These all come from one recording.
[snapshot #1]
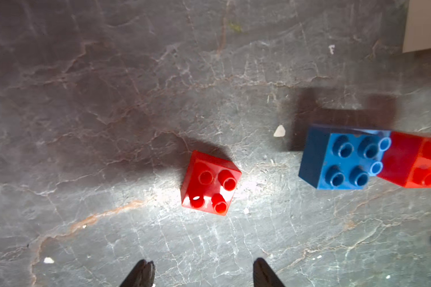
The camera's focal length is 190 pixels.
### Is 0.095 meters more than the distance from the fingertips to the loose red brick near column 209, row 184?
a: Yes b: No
a

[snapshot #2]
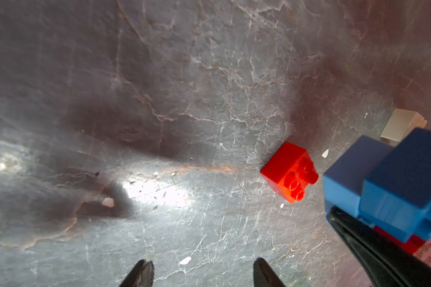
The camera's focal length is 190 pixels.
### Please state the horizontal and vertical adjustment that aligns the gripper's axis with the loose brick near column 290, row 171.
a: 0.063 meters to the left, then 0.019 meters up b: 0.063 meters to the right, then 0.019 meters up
b

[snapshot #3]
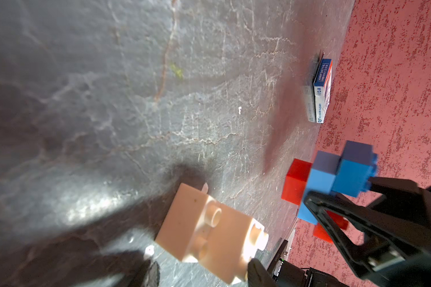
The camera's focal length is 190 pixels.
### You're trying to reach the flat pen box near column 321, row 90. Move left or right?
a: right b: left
a

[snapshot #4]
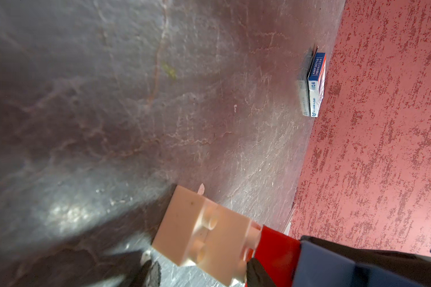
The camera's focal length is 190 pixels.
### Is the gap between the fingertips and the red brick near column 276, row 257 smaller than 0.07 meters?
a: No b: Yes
b

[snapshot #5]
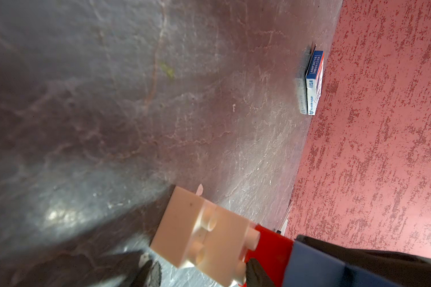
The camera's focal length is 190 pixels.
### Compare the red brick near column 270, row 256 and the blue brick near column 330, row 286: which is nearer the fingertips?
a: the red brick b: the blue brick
a

